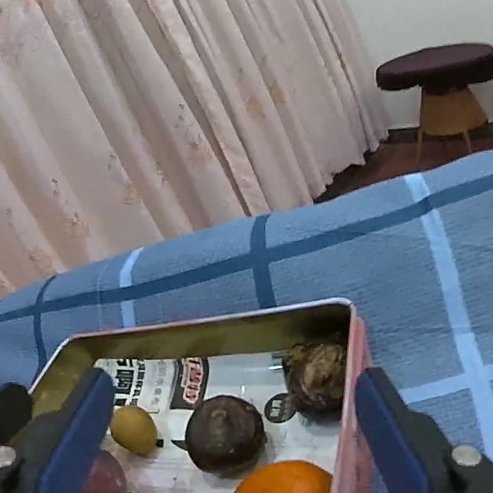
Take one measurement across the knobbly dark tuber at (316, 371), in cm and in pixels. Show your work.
Physical span ≈ 3.8 cm
Endpoints: (313, 342), (323, 419)
Span in pixels = √((323 − 313)² + (419 − 342)²) = 78 px
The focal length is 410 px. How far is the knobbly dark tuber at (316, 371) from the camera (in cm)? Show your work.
Depth = focal length × physical span / span in pixels = 410 × 3.8 / 78 = 20.0 cm
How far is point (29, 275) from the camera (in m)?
1.042
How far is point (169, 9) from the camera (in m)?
1.207
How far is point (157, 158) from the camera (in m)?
1.329
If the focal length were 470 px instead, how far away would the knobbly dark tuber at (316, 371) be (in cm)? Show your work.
Depth = focal length × physical span / span in pixels = 470 × 3.8 / 78 = 22.9 cm
